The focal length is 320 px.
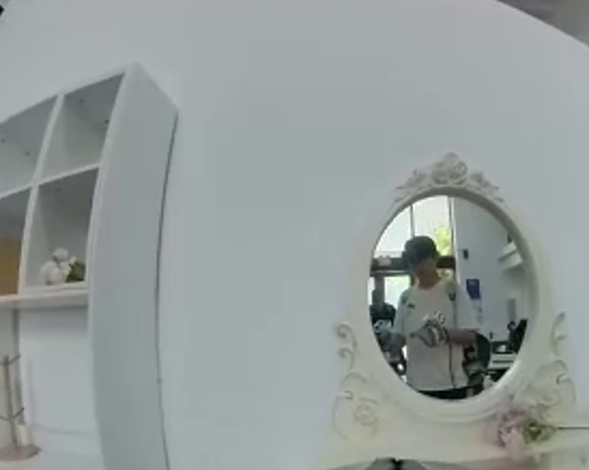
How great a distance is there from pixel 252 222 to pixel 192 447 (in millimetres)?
670

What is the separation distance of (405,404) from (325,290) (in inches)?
14.19

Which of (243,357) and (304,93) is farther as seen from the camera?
(304,93)

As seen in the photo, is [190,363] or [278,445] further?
[190,363]

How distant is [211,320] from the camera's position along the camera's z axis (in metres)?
0.912

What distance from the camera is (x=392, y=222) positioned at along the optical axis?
0.854 meters

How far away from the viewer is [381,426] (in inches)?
26.80

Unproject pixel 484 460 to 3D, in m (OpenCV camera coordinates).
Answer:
(0.393, 0.485, 0.504)

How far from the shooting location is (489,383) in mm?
671

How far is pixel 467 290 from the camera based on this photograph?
761 mm

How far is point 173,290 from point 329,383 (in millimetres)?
532

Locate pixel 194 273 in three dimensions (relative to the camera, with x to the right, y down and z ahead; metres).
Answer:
(-0.292, 0.105, 0.967)

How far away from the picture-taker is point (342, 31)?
1.113m

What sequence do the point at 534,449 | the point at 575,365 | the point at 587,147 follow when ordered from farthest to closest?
the point at 587,147
the point at 575,365
the point at 534,449

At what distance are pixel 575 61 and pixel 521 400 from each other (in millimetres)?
1239

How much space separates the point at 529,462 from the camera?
1.529ft

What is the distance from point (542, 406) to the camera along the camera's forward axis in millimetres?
559

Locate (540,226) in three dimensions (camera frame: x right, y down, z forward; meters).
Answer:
(0.670, -0.055, 0.742)

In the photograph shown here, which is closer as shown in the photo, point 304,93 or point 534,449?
point 534,449

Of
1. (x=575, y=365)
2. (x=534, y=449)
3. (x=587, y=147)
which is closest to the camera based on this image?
(x=534, y=449)

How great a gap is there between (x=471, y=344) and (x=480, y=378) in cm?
9.7

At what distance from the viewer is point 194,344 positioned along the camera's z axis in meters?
0.906

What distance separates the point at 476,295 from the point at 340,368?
41.1 cm
